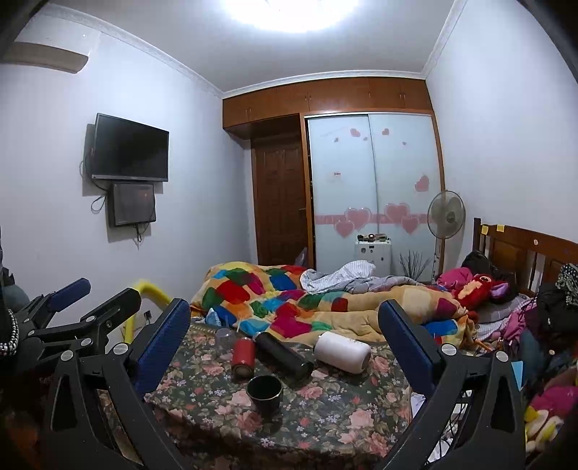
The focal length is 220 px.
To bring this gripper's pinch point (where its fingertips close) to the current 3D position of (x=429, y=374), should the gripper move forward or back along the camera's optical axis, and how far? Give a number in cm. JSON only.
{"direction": "back", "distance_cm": 6.6}

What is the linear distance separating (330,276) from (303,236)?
1.784m

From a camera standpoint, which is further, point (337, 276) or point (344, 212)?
point (344, 212)

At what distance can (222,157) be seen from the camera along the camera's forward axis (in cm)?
260.1

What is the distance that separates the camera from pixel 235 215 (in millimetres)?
2955

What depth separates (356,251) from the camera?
2040 mm

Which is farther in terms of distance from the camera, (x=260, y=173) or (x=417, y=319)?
(x=260, y=173)

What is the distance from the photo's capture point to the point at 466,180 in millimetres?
1424

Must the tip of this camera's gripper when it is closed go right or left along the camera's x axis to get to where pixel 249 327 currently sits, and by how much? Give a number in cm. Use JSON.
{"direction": "left", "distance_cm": 14.1}

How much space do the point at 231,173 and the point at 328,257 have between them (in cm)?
165.2

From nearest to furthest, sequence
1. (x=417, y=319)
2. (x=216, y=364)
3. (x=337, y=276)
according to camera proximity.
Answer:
(x=216, y=364) → (x=417, y=319) → (x=337, y=276)

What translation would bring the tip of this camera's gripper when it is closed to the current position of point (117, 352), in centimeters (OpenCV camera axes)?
(-7.2, 1.2, -6.2)

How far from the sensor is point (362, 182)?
2234 mm

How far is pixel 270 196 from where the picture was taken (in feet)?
10.469

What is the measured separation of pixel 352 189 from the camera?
2279 millimetres

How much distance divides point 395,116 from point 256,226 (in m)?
2.423

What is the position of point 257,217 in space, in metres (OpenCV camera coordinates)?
(-0.372, -0.315, 3.299)

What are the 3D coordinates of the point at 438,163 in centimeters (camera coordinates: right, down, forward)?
(171.7, -82.6, 192.0)

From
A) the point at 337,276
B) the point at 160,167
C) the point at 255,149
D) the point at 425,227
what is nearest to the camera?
the point at 337,276

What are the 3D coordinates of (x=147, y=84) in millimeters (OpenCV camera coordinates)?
(-1138, -1301, 1287)

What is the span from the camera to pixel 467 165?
1.364 meters

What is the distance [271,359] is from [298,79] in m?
2.758

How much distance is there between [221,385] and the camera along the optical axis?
0.470 m

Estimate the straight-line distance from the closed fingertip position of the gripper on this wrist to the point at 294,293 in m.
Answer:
1.080

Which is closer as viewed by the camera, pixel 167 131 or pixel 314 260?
pixel 167 131

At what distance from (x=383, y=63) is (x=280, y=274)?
2.434m

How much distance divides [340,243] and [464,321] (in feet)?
5.849
